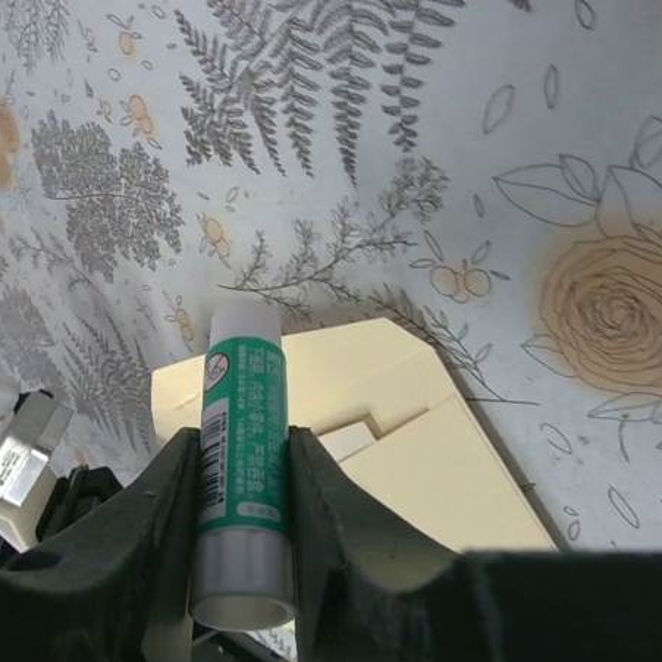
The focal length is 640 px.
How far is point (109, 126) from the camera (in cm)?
28.1
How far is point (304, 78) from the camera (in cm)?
19.0
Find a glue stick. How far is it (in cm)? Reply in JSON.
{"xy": [244, 441], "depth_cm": 12.6}
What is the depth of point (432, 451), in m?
0.217
